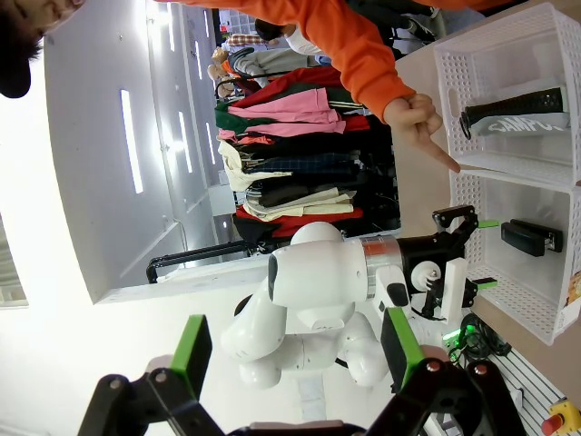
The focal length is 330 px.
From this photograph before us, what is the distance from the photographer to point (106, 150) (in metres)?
2.520

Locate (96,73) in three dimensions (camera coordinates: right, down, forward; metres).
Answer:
(-1.749, -1.332, 2.361)

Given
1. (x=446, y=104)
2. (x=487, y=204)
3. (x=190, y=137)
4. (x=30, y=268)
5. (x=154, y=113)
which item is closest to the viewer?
(x=446, y=104)

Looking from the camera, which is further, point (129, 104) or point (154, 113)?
point (154, 113)

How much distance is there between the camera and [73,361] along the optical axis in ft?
6.771

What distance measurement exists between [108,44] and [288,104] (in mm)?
2268

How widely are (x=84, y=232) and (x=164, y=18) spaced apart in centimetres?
425.2

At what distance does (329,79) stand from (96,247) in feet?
6.567

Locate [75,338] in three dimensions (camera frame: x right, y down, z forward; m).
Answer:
(-1.649, 0.879, 2.014)

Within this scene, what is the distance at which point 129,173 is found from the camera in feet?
9.613

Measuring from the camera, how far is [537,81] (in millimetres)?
347

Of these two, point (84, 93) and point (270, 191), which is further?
point (84, 93)

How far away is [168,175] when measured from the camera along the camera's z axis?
13.508 ft

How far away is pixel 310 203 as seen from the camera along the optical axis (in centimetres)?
205.4

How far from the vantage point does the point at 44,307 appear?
1941 millimetres

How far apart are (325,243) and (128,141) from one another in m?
3.175

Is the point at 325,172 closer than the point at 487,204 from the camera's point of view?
No

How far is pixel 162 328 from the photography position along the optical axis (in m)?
2.008

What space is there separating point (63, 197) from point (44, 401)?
6.923 ft

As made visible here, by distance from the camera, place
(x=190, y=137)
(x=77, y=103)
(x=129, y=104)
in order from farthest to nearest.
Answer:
(x=190, y=137), (x=129, y=104), (x=77, y=103)

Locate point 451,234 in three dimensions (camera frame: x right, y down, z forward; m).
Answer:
(0.222, 0.017, 0.424)

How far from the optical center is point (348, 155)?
191.4 centimetres

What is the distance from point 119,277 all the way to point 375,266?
2.563 m
